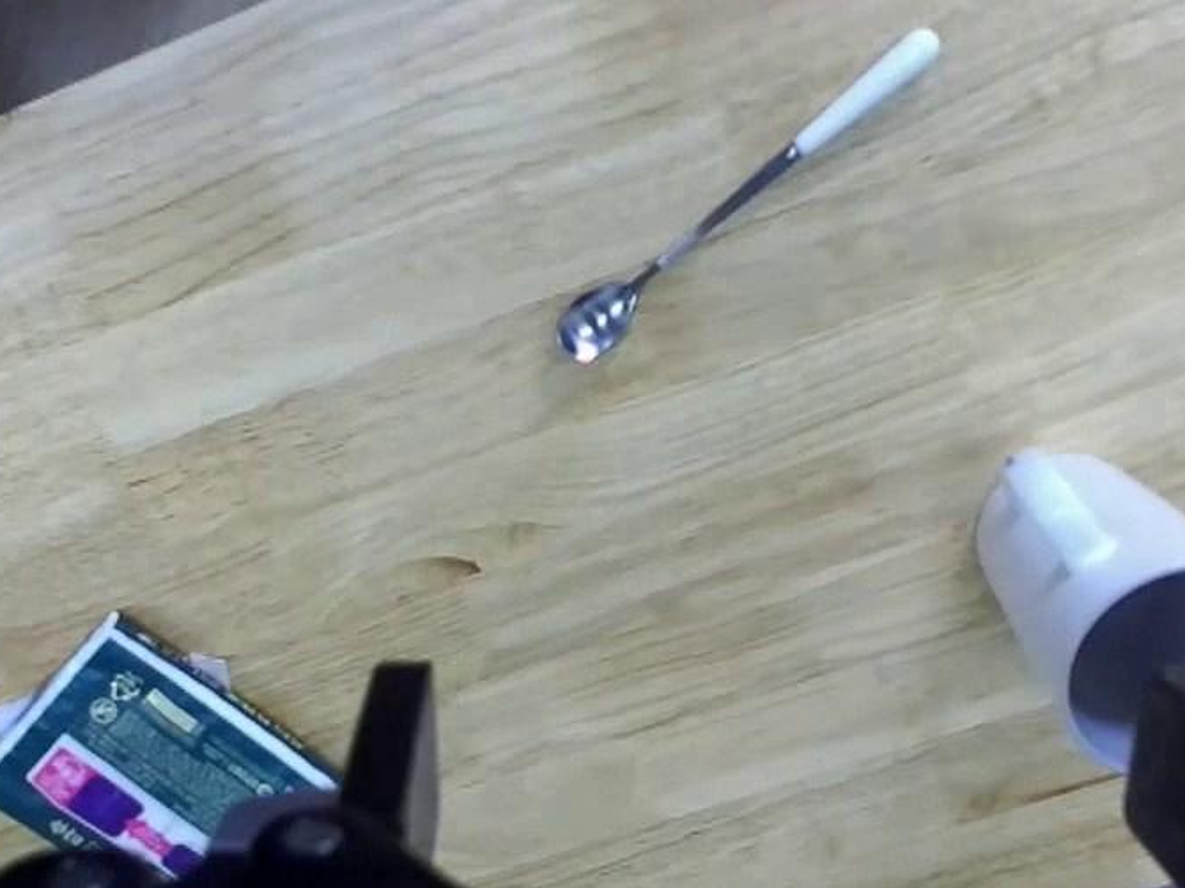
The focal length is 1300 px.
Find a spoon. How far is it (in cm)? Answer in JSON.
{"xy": [592, 325], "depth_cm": 51.1}
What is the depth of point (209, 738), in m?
0.58
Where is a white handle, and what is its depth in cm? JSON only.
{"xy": [907, 59], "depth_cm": 47.1}
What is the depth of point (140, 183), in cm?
50.4
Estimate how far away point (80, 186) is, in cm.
50.6
